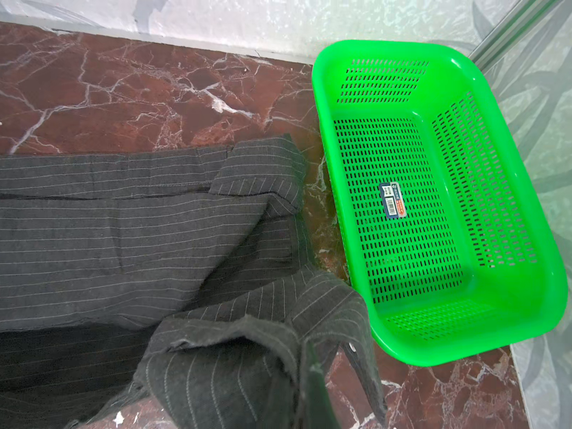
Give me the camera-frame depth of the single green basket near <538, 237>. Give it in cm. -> 29.4 cm.
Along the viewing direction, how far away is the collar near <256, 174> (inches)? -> 12.5 in.
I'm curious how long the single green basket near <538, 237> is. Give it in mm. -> 378 mm.
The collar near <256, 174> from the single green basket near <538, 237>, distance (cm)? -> 35.7 cm.
